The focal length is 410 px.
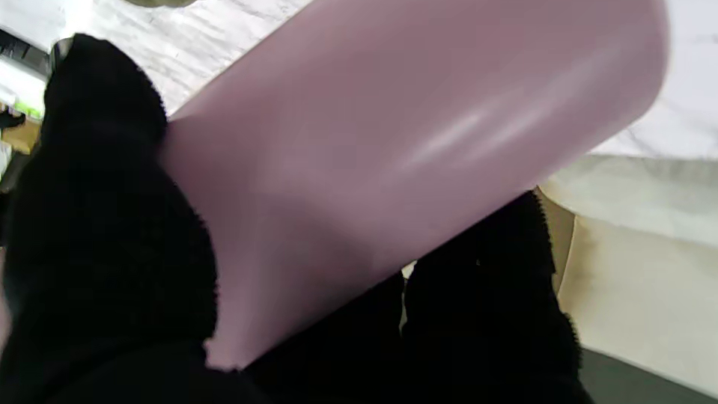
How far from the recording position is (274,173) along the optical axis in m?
0.088

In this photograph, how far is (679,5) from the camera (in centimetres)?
19.8

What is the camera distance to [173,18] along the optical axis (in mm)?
419

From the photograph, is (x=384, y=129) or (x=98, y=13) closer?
(x=384, y=129)

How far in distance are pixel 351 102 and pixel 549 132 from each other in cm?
4.4

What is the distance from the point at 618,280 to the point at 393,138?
482 mm

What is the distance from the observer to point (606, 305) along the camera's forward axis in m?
0.464

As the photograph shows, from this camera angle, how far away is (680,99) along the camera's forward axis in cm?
26.3

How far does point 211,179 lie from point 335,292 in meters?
0.040

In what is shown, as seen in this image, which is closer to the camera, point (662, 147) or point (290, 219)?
point (290, 219)

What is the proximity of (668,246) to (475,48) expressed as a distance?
0.483 m

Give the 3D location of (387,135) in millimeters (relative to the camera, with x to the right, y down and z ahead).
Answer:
(6, -14, 87)

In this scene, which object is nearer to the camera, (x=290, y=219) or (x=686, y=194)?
(x=290, y=219)

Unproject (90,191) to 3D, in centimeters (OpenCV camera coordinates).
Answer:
(-4.1, -0.2, 6.1)

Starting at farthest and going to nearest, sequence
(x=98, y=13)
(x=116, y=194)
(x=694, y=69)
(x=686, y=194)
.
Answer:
(x=98, y=13), (x=686, y=194), (x=694, y=69), (x=116, y=194)

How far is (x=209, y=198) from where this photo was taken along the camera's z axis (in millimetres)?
88

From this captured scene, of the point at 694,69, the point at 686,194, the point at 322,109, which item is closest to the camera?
the point at 322,109

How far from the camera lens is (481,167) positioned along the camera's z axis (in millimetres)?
93

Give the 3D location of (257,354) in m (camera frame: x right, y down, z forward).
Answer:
(-0.025, 0.037, 0.100)

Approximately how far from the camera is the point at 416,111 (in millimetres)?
85

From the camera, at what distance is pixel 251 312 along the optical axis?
95 mm

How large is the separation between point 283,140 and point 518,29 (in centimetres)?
5.3

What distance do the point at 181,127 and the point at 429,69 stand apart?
56mm
